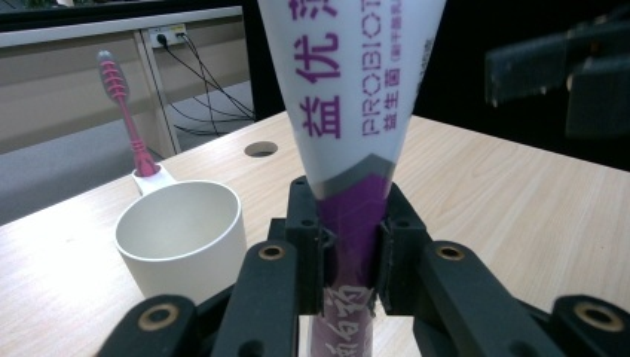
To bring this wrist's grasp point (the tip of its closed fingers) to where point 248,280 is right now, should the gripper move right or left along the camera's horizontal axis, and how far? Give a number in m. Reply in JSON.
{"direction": "left", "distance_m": 0.022}

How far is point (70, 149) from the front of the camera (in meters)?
1.94

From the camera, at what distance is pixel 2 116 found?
3.819 feet

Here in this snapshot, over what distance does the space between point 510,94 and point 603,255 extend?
0.23m

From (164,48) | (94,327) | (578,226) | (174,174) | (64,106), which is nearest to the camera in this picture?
(94,327)

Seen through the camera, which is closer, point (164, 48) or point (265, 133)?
point (265, 133)

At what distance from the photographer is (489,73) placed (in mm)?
158

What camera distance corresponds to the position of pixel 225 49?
5.429 ft

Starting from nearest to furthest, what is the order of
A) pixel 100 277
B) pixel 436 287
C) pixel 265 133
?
pixel 436 287 → pixel 100 277 → pixel 265 133

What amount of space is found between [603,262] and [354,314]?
0.998 ft

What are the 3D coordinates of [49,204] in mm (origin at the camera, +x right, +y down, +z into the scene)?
(-1235, 119, 1489)

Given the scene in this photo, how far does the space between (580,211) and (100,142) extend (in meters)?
2.34

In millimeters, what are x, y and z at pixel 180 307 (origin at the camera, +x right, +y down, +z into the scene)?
(-25, 23, 59)

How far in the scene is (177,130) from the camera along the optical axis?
80.33 inches

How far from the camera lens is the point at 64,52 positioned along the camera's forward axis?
3.984 feet

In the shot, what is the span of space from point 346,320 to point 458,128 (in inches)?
18.91

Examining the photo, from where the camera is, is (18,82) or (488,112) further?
(18,82)

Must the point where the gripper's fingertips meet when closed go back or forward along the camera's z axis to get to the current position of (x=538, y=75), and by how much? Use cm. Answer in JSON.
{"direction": "forward", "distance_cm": 4.3}

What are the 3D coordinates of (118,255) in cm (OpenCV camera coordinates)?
(-18.7, 7.2, 30.4)

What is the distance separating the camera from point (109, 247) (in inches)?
12.28

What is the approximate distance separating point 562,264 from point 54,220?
50.6 cm

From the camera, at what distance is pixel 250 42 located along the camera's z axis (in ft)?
4.38

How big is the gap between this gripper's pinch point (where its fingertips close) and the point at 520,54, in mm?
117

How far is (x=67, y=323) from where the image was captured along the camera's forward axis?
246mm

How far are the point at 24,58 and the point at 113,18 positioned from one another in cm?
53.9

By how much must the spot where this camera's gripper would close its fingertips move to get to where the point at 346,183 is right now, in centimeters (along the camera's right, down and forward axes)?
(-0.3, -0.6, -4.3)

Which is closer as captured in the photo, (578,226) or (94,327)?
(94,327)
